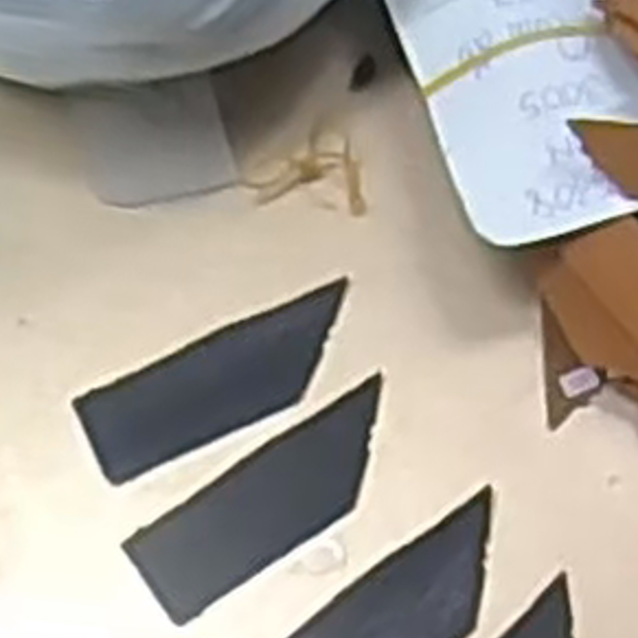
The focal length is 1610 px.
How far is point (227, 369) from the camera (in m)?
0.357
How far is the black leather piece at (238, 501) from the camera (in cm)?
35.0
